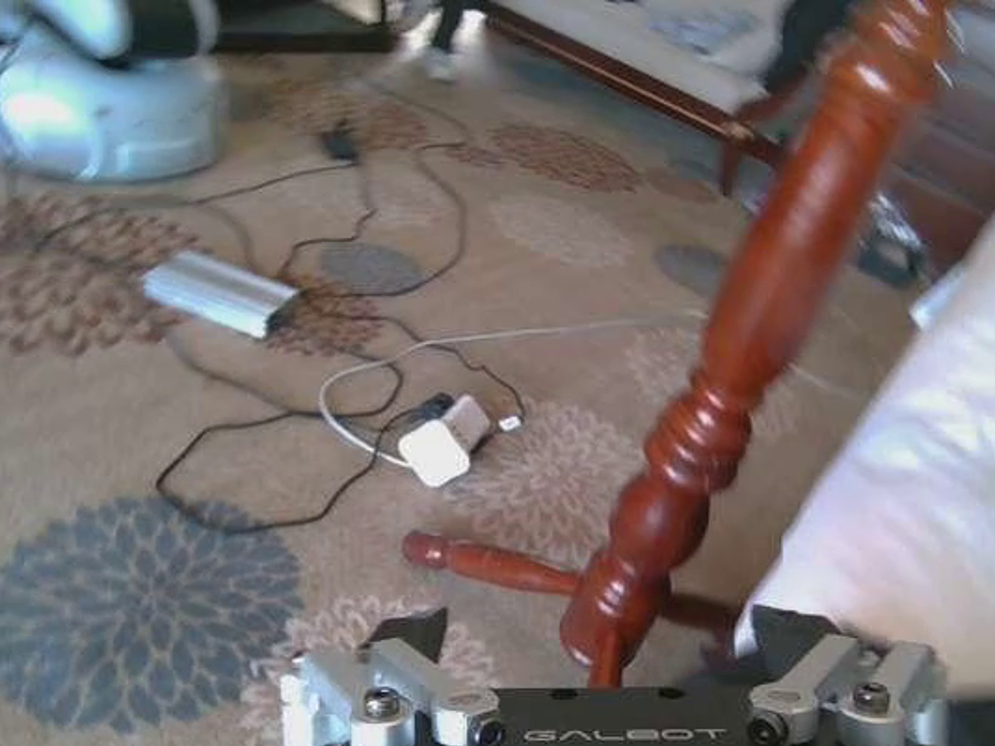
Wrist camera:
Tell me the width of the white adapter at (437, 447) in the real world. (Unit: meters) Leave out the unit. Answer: 0.10
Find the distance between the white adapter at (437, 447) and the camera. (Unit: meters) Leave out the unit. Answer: 1.20
